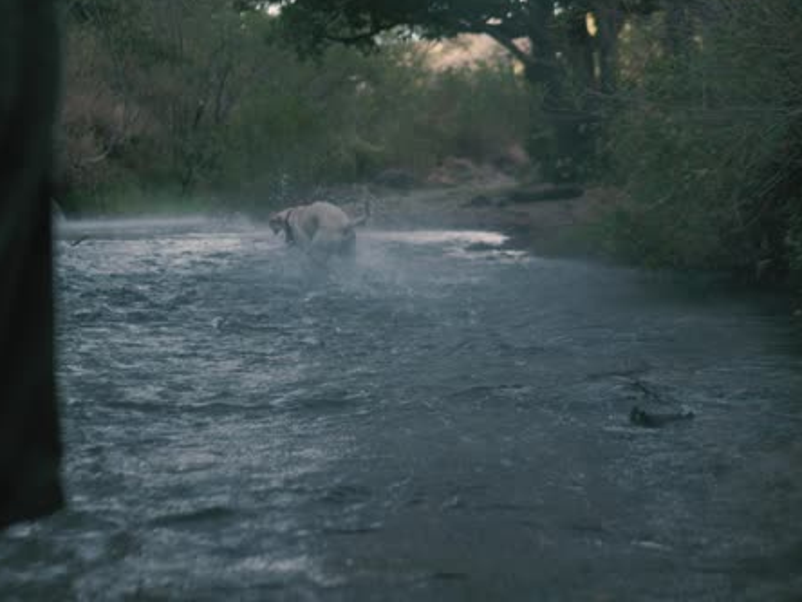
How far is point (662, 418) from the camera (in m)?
4.605
